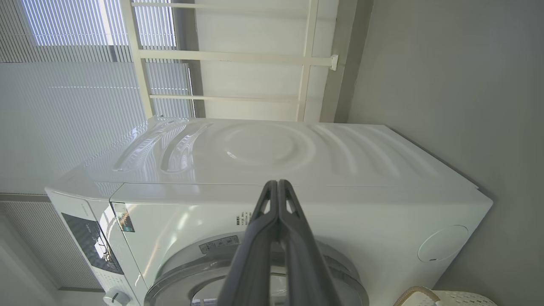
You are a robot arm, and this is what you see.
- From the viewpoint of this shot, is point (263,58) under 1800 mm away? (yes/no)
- Yes.
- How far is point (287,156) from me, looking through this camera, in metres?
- It's roughly 0.443 m from the lens.
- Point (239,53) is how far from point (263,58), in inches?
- About 4.1 in apart.
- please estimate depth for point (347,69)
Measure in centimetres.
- 88.0 cm from the camera.
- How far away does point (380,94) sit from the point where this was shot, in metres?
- That's 0.764 m.
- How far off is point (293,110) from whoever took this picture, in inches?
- Close to 42.2 in.
